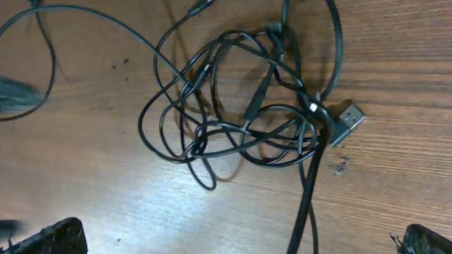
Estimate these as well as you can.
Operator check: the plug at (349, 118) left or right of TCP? right
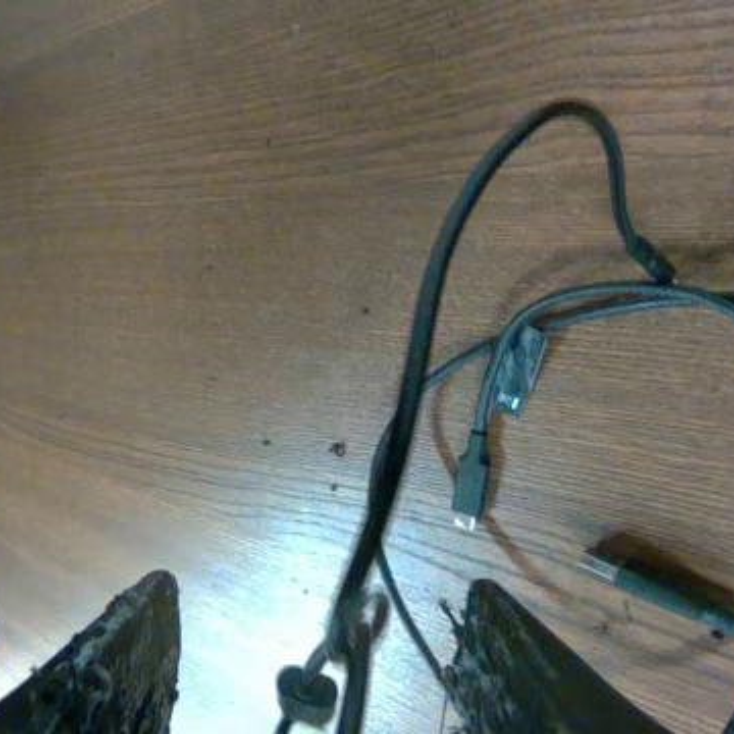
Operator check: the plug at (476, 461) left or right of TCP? right
